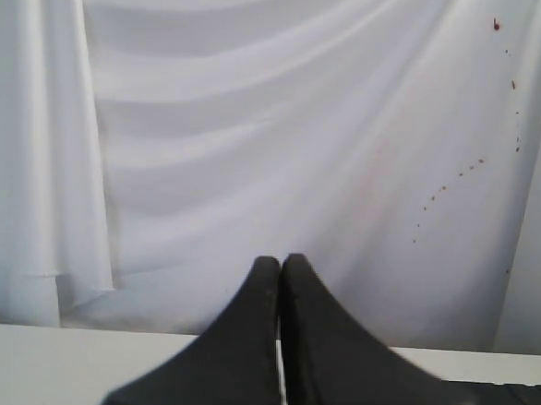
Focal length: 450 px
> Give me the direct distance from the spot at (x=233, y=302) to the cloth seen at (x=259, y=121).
0.726 m
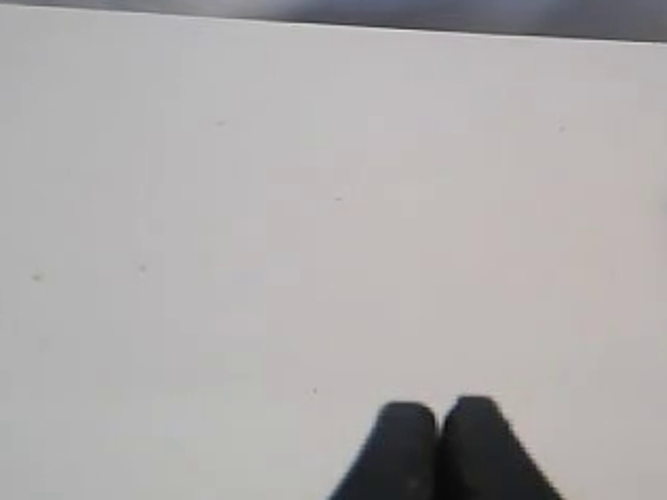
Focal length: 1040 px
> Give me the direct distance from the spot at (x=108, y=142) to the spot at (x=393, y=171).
0.149 m
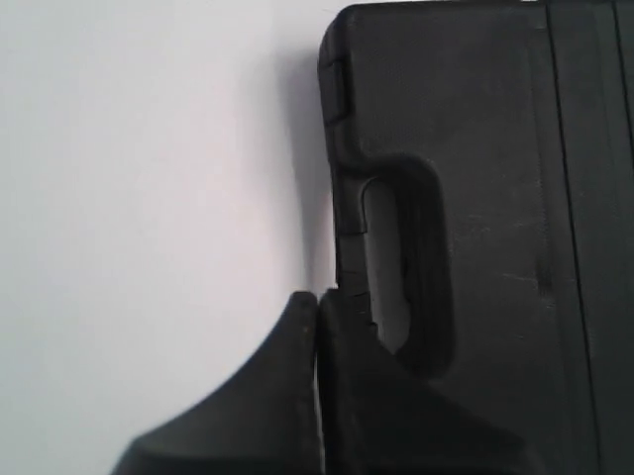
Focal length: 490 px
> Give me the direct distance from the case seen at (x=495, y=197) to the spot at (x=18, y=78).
0.272 m
